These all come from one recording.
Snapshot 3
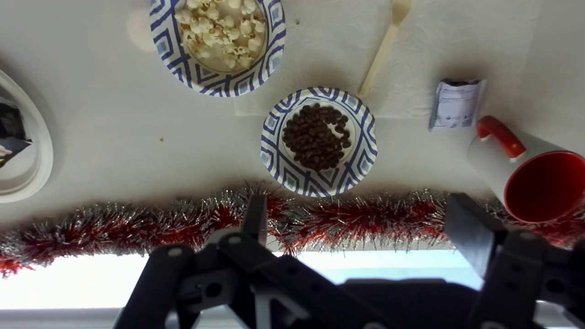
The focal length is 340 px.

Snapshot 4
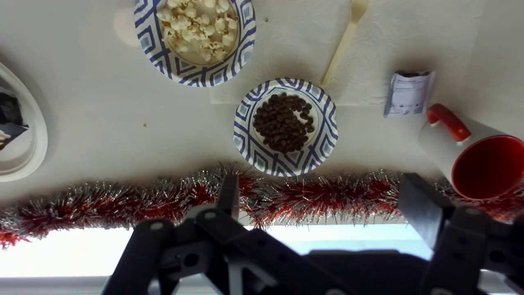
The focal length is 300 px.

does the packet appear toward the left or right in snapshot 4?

Right.

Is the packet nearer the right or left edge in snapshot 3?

Right.

